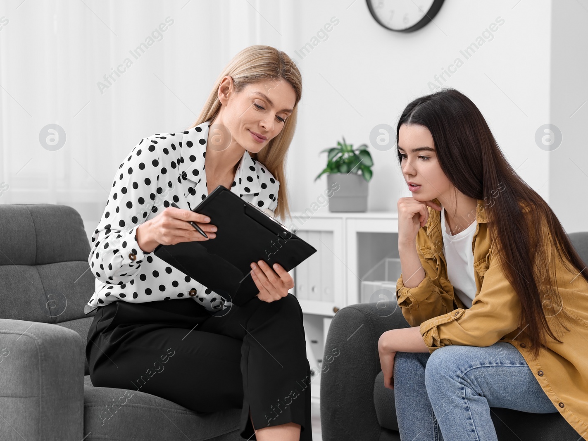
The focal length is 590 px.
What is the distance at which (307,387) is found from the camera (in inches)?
48.0

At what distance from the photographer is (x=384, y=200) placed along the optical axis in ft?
9.37

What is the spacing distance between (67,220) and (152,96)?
857 mm

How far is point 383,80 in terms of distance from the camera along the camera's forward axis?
2.83 metres

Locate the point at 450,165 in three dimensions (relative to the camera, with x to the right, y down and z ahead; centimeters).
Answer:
(34, -12, 130)

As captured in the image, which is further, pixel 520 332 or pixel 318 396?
pixel 318 396

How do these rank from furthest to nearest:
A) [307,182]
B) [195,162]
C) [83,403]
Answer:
1. [307,182]
2. [195,162]
3. [83,403]

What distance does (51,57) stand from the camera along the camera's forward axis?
208 centimetres

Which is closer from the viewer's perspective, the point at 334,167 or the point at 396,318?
the point at 396,318

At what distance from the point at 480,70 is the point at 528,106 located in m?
0.27

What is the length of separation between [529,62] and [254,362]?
1798mm

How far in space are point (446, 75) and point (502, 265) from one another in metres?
1.58

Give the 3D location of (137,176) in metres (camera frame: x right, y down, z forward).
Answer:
(-0.34, -0.10, 1.31)

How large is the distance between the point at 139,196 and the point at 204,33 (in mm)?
1607

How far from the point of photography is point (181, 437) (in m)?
1.24

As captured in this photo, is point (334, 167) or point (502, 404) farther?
point (334, 167)

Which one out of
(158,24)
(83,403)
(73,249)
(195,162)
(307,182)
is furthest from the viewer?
(307,182)

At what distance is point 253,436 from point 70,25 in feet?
5.33

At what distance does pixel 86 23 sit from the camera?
7.21 ft

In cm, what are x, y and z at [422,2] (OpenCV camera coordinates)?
(58, -98, 265)

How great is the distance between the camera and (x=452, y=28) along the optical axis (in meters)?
2.60

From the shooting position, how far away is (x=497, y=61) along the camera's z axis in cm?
247

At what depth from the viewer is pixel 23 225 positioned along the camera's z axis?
167cm
